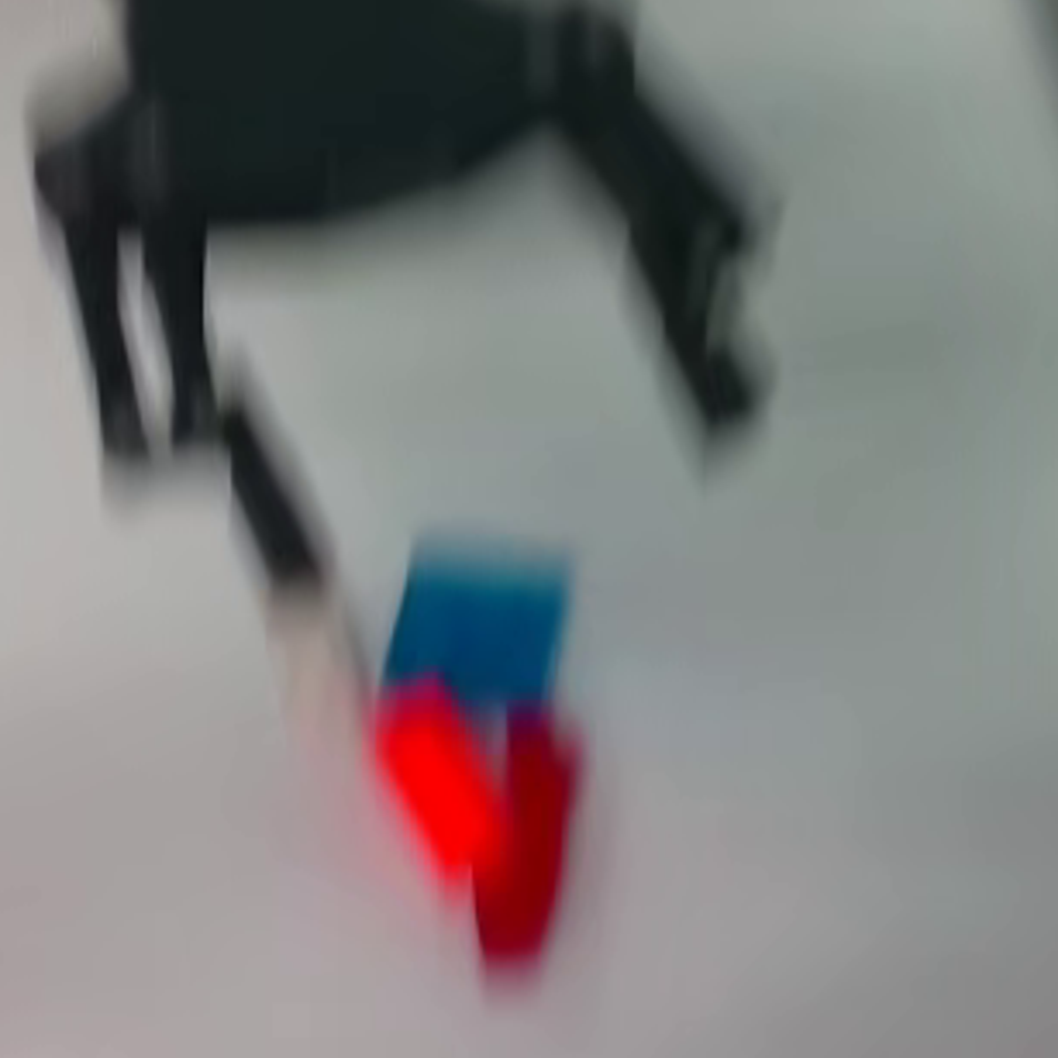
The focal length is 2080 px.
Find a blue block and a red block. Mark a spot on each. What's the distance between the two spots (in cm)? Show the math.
Blue block: pixel (480, 625), depth ≈ 43.9 cm
Red block: pixel (518, 894), depth ≈ 40.1 cm
Gap across the image ≈ 4.8 cm
Depth gap = 43.9 - 40.1 = 3.8 cm
Distance = √(gap across the image² + depth gap²) = √(4.8² + 3.8²) = 6.1 cm
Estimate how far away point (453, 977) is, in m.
0.392
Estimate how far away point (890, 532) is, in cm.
45.2
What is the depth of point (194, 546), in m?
0.449
